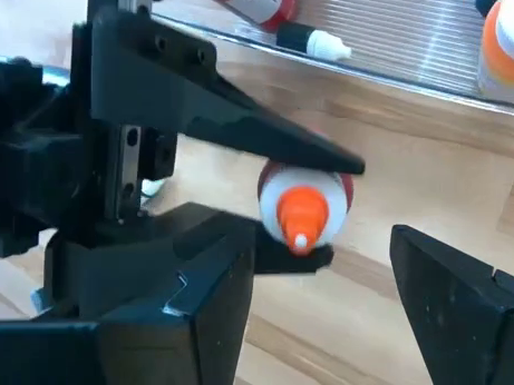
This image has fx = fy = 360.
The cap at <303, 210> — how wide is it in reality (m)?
To grasp the cap at <303, 210>, the gripper must open about 0.015 m.

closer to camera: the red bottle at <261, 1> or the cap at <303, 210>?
Between the cap at <303, 210> and the red bottle at <261, 1>, the nearer to the camera turns out to be the cap.

